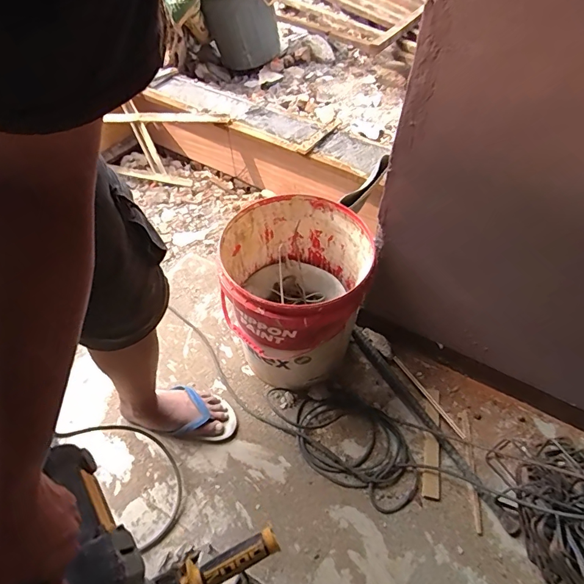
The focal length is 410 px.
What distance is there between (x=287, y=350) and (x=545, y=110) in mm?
654

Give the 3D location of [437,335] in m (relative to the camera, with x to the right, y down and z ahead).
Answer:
(0.356, 0.107, 1.004)

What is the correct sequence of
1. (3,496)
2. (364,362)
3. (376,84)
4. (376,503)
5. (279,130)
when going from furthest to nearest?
(376,84)
(279,130)
(364,362)
(376,503)
(3,496)

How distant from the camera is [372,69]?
2008 mm

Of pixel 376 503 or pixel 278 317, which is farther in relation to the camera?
pixel 376 503

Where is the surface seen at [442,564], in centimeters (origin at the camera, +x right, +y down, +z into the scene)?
(29.2, 53.0, 80.6)

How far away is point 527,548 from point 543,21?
3.156 ft

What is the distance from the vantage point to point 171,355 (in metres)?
1.084

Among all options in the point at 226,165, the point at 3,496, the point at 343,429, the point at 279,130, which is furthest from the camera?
the point at 226,165

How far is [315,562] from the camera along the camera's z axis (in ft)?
2.633

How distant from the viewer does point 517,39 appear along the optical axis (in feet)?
2.419

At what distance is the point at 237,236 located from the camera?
0.887 metres

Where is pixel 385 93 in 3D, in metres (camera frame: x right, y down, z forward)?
(0.423, -0.900, 1.852)

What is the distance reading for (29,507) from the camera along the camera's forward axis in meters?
0.305

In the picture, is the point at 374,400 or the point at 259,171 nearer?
the point at 374,400

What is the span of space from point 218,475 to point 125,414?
245 millimetres

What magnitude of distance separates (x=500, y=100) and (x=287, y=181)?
765 mm

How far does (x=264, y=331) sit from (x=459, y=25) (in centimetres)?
77.9

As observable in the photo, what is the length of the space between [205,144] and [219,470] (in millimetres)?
1196

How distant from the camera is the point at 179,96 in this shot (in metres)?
1.525

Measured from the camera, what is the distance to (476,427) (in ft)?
3.210

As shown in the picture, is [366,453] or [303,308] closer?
[303,308]

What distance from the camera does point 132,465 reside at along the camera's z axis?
36.01 inches
